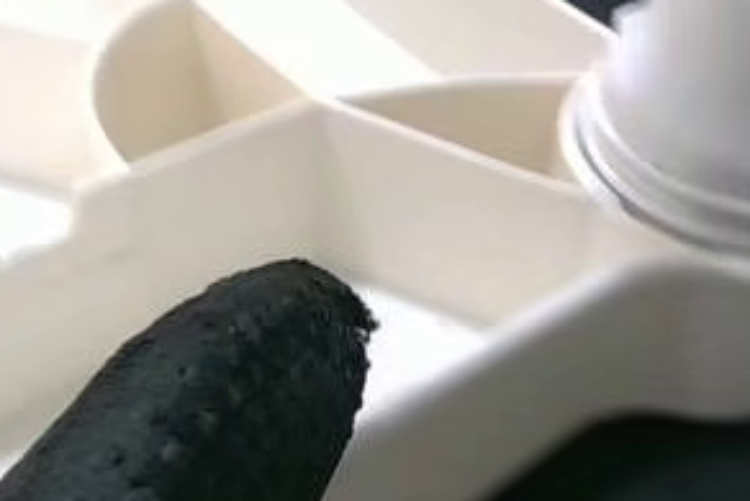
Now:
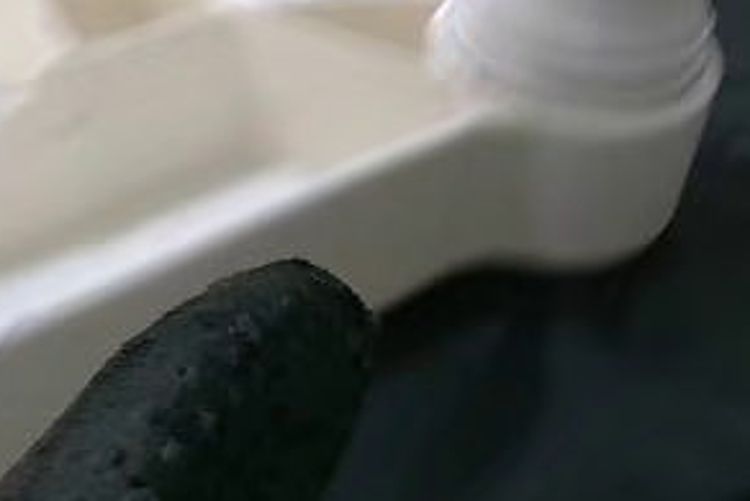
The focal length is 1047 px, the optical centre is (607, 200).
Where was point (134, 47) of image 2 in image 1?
[211, 147]
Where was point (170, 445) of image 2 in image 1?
on the gripper
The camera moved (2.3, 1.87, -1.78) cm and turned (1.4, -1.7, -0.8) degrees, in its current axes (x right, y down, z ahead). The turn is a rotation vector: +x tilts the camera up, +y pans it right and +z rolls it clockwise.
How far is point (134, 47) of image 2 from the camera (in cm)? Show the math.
In image 1: (211, 147)
Lens distortion: small
Corrected for the turn = (211, 147) rotated by (-1.4, 1.7, 0.8) degrees = (247, 168)
Disparity in y = 168 - 47 = 121 px
Pixels from centre = 168 - 200 = -32 px
Depth = (focal length * move down - pixels from centre * move ahead) / disparity = (1047 * 1.87 - (-32) * (-1.78)) / 121 = (1957.89 - 56.96) / 121 = 1900.93 / 121 = 15.7 cm
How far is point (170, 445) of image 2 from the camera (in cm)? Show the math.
In image 1: it moves with the camera, so can't triangulate
Depth ≈ 6.5 cm
